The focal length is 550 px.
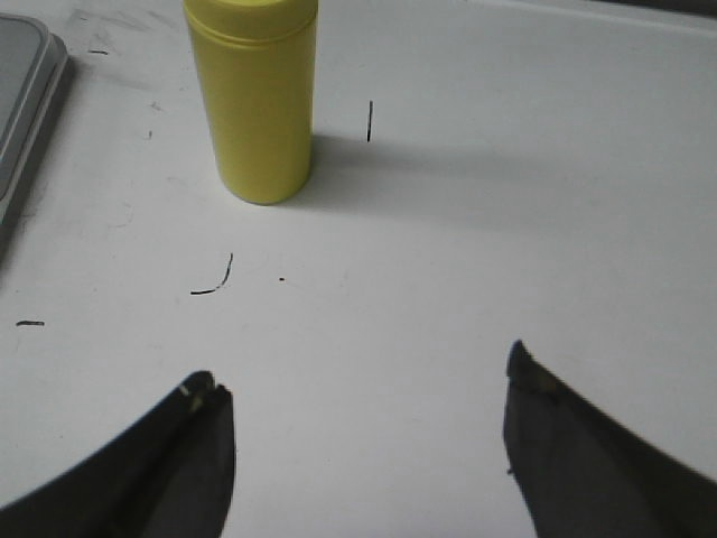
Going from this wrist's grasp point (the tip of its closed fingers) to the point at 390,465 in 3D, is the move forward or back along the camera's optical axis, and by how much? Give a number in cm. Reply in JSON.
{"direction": "forward", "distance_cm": 19.7}

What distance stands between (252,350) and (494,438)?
15.3cm

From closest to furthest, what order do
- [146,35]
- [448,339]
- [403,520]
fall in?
[403,520], [448,339], [146,35]

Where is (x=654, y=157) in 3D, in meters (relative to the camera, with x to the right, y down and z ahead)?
(0.233, -0.077, 0.433)

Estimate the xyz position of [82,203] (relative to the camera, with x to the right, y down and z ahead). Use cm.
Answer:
(-17.8, -3.4, 36.3)

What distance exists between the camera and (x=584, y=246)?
391mm

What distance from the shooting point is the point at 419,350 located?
34.5 centimetres

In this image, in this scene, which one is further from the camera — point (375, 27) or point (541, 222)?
point (375, 27)

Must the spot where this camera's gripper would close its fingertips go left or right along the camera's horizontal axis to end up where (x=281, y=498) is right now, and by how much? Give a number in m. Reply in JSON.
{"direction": "left", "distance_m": 0.043}

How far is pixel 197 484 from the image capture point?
9.5 centimetres

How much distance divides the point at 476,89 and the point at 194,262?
26.0 centimetres

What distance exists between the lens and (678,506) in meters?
0.065

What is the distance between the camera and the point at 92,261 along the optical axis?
34.7 cm

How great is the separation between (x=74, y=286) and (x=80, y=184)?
0.240ft

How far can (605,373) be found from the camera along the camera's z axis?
1.149 feet

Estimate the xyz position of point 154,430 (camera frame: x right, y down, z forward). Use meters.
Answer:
(-0.031, 0.027, 0.087)

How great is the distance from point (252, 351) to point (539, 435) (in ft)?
0.843

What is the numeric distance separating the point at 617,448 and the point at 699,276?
372 millimetres

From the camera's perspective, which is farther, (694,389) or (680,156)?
(680,156)

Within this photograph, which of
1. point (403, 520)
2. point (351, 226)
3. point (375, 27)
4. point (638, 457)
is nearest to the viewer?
point (638, 457)

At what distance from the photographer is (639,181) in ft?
1.381

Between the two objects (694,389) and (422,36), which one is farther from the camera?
(422,36)

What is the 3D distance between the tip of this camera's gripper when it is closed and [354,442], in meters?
0.214

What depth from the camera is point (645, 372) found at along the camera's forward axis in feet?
1.159

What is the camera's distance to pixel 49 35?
37.4 cm

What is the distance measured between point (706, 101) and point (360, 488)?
0.419 meters

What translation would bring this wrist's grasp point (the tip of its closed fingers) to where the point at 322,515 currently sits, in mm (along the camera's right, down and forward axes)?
(-21, 108, 183)
